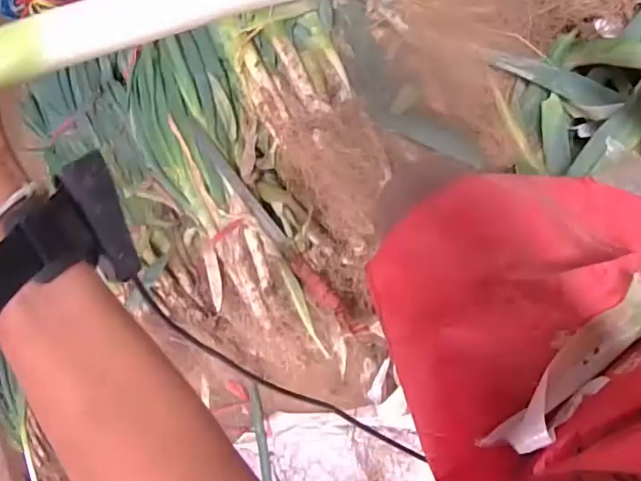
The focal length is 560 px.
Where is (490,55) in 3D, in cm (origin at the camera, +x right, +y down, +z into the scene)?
(23.1, -26.1, 73.3)

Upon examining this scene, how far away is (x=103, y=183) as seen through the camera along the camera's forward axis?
29.5 centimetres

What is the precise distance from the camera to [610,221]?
1.632 ft

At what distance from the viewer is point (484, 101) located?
76.8 cm

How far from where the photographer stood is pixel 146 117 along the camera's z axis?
1138 millimetres

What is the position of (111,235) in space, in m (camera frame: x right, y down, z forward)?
(-0.115, -0.001, 0.291)

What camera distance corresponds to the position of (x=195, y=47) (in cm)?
109.0

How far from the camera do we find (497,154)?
0.738 m

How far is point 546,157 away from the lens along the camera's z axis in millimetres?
705

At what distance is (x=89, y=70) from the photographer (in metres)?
1.388

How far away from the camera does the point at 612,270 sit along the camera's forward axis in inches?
14.99

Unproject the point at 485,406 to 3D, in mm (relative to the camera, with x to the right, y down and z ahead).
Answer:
(117, 125, 392)
